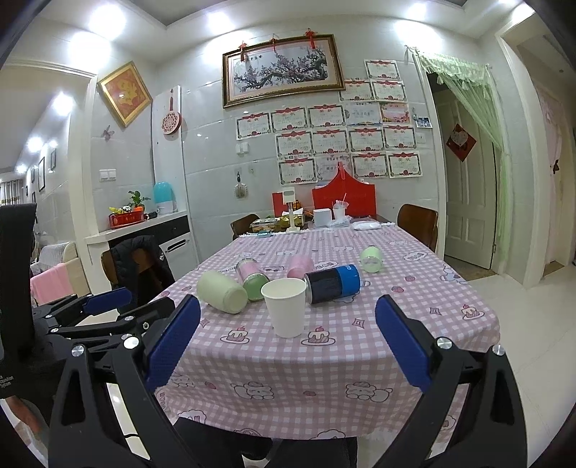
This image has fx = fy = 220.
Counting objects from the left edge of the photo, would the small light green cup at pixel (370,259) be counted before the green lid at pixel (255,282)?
no
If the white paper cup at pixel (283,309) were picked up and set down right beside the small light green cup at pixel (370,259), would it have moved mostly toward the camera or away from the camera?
away from the camera
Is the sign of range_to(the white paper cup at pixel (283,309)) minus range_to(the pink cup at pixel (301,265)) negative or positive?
negative
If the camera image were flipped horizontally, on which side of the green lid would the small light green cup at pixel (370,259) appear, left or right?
left
